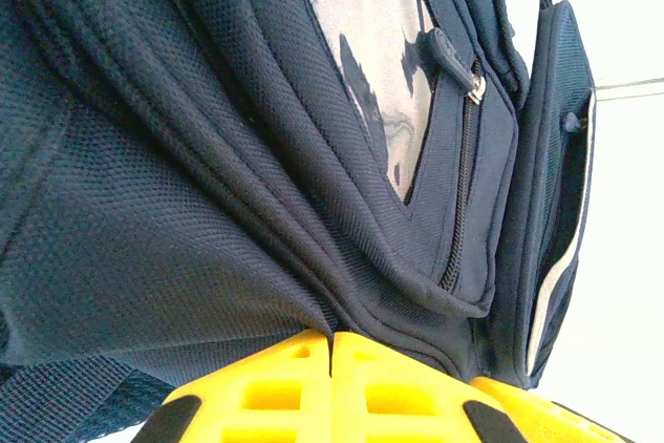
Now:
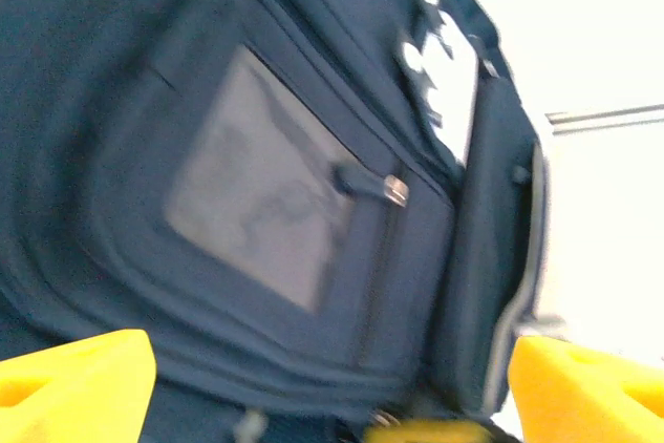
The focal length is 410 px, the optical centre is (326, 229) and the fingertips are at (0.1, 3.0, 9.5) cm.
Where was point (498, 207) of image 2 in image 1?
[551, 153]
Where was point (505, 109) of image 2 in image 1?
[564, 43]
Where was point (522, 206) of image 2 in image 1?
[565, 163]
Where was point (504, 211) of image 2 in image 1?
[554, 160]
